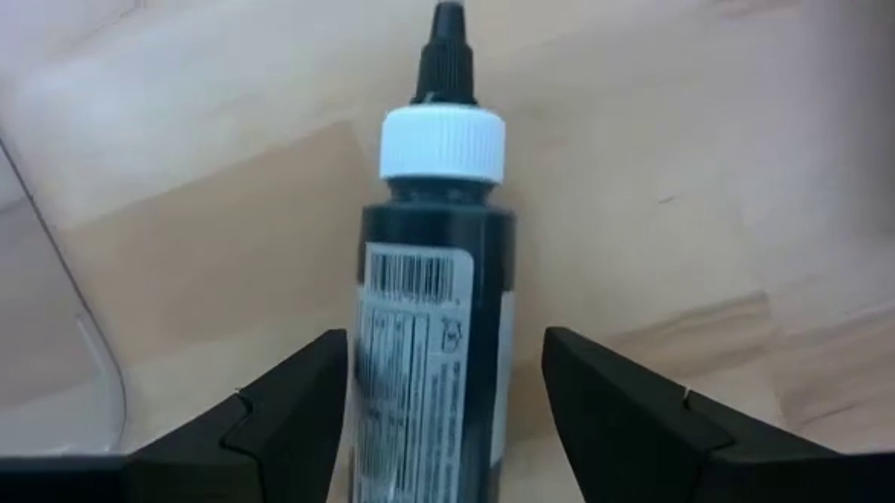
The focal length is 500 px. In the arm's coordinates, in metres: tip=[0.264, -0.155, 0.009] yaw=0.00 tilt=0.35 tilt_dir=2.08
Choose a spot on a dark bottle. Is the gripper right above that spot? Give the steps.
Dark bottle: pixel (435, 366)
Going straight down, the gripper lands at: (456, 358)
Error right in the picture ≈ -0.003 m
Error up in the picture ≈ 0.001 m
Picture right, in the arm's axes = (cos(yaw), sin(yaw)) = (cos(0.00), sin(0.00)) = (1.000, 0.000)
Picture up, in the arm's axes = (-sin(yaw), cos(yaw)) = (0.000, 1.000)
Move = error right * picture right + error up * picture up = -0.003 * (1.000, 0.000) + 0.001 * (0.000, 1.000) = (-0.003, 0.001) m
Goal = tip + move = (0.264, -0.155) + (-0.003, 0.001) = (0.261, -0.154) m
Distance to move = sqrt((-0.003)^2 + 0.001^2) = 0.003 m
Lined up (within 0.02 m)? 0.003 < 0.02, so yes
